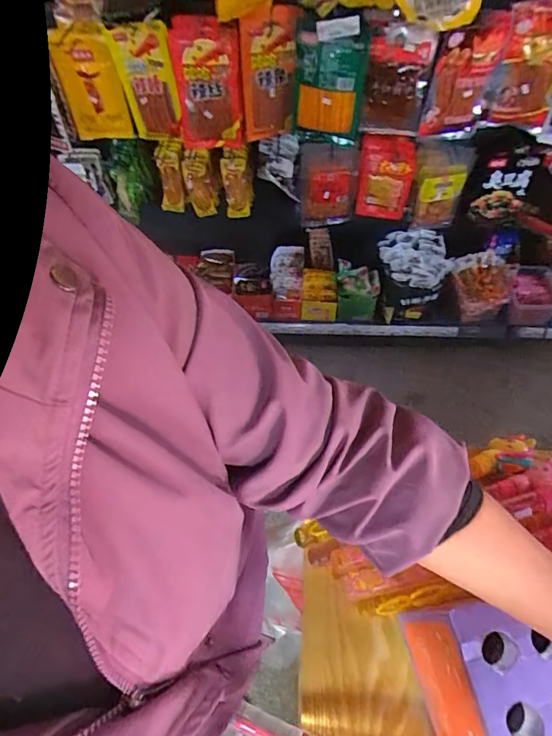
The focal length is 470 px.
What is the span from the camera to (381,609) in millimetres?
537

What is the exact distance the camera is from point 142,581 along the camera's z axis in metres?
0.211

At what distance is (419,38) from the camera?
1099 millimetres

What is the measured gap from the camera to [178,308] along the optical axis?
24.5 centimetres

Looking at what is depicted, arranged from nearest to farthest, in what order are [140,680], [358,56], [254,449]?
1. [140,680]
2. [254,449]
3. [358,56]

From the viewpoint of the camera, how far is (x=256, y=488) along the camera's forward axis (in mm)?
302

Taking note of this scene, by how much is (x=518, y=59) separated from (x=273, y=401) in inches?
50.52

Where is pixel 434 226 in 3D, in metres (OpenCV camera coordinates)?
(0.514, -0.460, 1.529)

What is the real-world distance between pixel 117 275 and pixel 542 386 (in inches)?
76.87

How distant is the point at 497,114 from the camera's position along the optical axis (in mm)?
1246

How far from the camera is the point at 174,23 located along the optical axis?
3.750 ft

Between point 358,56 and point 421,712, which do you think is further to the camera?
point 358,56

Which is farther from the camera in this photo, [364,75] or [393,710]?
[364,75]

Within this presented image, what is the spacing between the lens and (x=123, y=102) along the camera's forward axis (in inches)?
51.70

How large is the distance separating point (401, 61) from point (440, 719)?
1.300 m

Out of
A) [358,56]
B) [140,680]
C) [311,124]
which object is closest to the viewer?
[140,680]

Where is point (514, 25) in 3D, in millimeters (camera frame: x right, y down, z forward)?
(549, -789, 1087)

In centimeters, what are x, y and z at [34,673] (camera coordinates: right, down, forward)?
(-9.8, 12.4, 19.0)

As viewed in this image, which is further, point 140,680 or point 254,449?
point 254,449

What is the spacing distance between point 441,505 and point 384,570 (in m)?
0.071

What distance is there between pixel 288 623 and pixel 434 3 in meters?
1.359

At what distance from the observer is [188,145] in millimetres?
1364

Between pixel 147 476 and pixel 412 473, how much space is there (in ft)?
0.604
